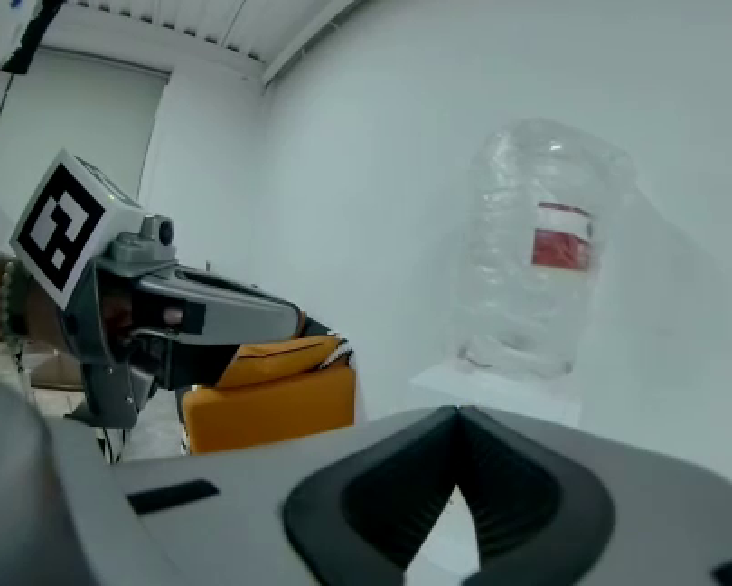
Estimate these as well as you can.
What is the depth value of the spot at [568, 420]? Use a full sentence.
Relative to the camera, the spot at [568, 420] sits at a depth of 314 millimeters.
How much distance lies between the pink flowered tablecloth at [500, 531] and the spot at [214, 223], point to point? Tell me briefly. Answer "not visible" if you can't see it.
not visible
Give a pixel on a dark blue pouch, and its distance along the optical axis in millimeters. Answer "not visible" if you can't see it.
not visible
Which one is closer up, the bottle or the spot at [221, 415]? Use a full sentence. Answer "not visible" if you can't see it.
The nearer to the camera, of the bottle and the spot at [221, 415], is the bottle.
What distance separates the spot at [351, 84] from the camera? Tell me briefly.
The scene depth at the spot at [351, 84] is 1349 millimeters.
